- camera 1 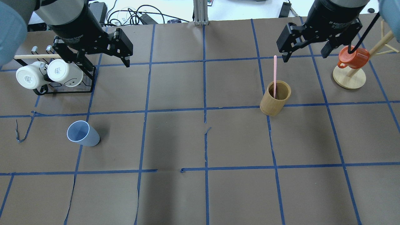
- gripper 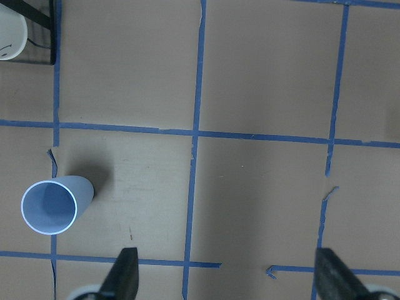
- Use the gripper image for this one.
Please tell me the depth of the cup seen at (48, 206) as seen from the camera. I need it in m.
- About 0.461 meters.
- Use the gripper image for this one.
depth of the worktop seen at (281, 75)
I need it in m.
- About 0.497 meters.
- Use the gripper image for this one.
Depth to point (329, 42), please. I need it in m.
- About 0.493 meters.
